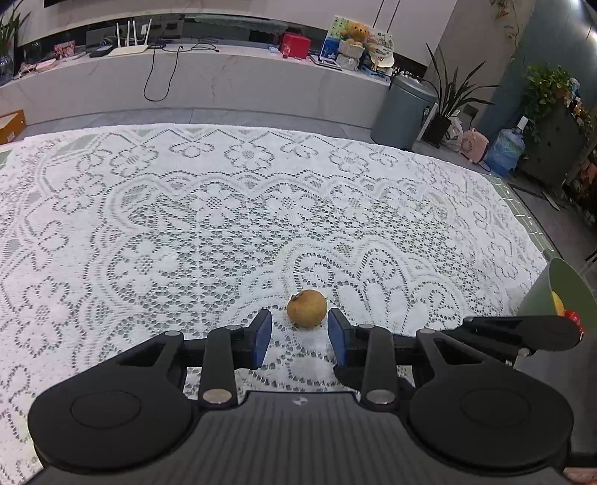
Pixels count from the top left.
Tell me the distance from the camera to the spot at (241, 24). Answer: Somewhere near 112.1 cm.
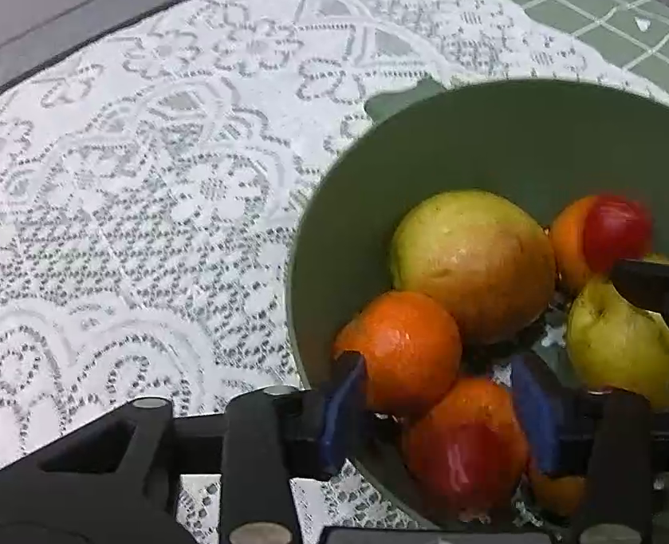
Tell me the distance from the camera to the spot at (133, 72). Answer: Somewhere near 39.0 cm.
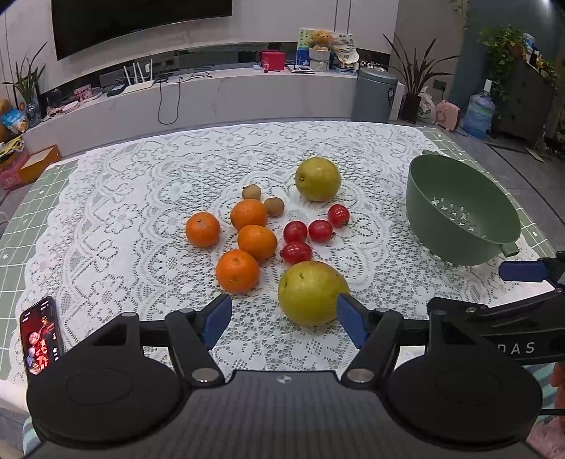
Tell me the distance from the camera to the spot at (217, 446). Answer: Somewhere near 3.7 cm.
